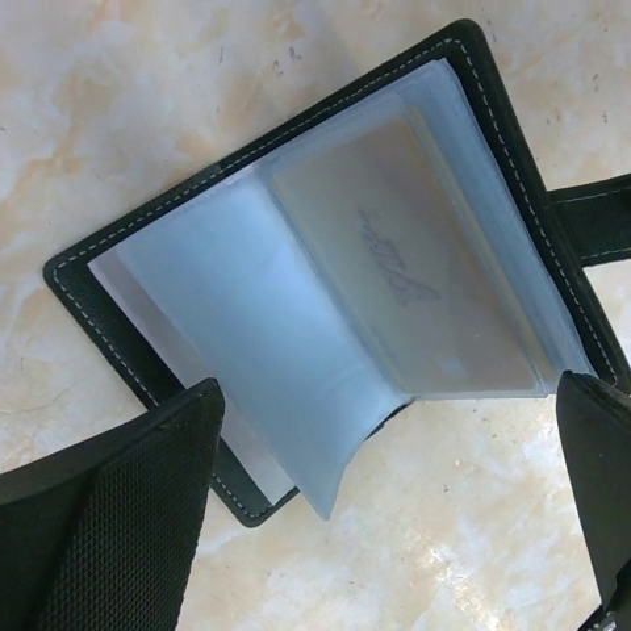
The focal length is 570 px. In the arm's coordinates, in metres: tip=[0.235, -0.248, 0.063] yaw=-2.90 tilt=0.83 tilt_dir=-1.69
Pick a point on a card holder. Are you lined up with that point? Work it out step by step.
Card holder: at (104, 296)
Spot straight below the gripper: (350, 359)
Error right in the image ~ -0.073 m
Error up in the image ~ 0.023 m
Image right, in the arm's axes = (cos(yaw), sin(yaw)) = (cos(-2.90), sin(-2.90)) = (-0.971, -0.239)
Image up, in the arm's axes = (-sin(yaw), cos(yaw)) = (0.239, -0.971)
Move = error right * image right + error up * image up = -0.073 * (-0.971, -0.239) + 0.023 * (0.239, -0.971) = (0.076, -0.005) m
Goal = tip + move = (0.235, -0.248) + (0.076, -0.005) = (0.311, -0.253) m
Length of the move = sqrt(0.076**2 + (-0.005)**2) = 0.076 m
Lined up (within 0.02 m)? 0.076 >= 0.02, so no
